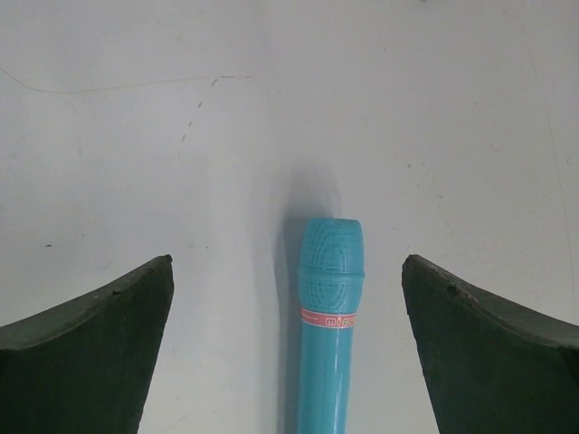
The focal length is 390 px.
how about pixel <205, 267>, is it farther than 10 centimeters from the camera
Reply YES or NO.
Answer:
YES
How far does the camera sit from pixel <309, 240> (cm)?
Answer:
25.3 centimeters
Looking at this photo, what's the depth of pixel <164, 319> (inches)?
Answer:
5.6 inches
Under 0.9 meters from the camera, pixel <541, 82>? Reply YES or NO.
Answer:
YES
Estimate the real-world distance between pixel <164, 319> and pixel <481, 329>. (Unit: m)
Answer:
0.105 meters
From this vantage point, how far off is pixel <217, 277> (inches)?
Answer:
10.5 inches
